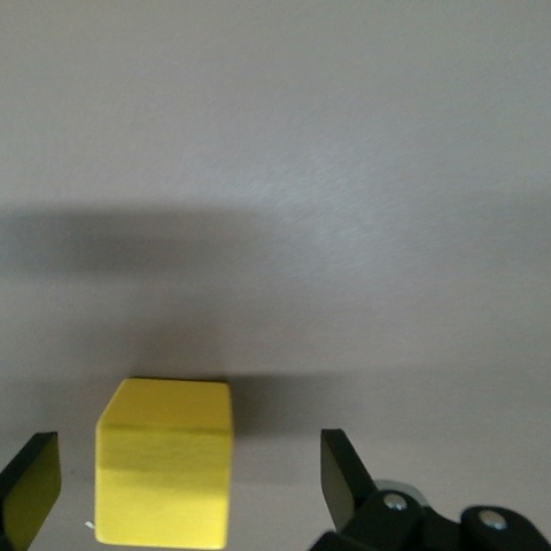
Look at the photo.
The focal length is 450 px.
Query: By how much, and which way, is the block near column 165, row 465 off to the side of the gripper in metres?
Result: left 0.009
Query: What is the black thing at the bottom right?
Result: part of the gripper
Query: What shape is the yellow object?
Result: a rectangular block
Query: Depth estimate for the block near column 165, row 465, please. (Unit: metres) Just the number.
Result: 0.163
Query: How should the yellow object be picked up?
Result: Center the gripper's fingers on opposite sides of it, then close them gently.
